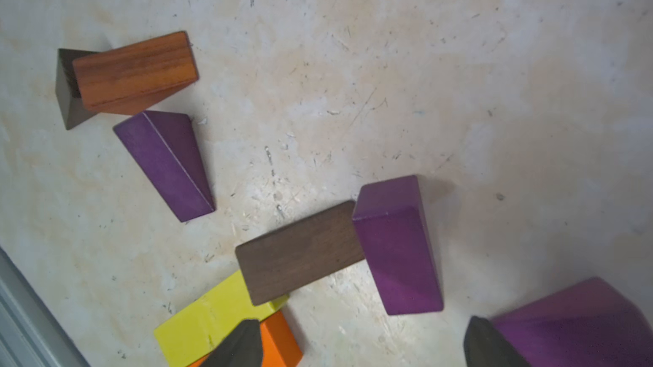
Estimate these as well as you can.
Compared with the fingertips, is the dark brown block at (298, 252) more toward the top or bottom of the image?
top
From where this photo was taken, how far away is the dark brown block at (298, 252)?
5.7 inches
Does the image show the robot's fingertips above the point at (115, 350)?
yes
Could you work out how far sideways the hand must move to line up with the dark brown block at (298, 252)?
left by 1.4 inches
